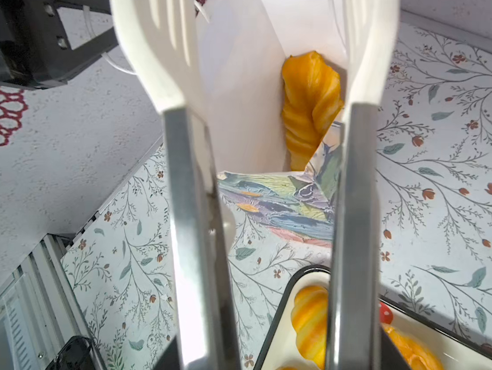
Figure out the three-component gripper-frame offset to the tray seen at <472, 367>. Answer: Right by 0.200m, down by 0.242m, forward by 0.115m
How far should the end effector advance along its axis to be level with the croissant seen at <313, 104>? Answer: 0.309m
Tell me the sideways distance I'd have to cover to line up with the croissant seen at <313, 104>. Answer: Right by 0.045m
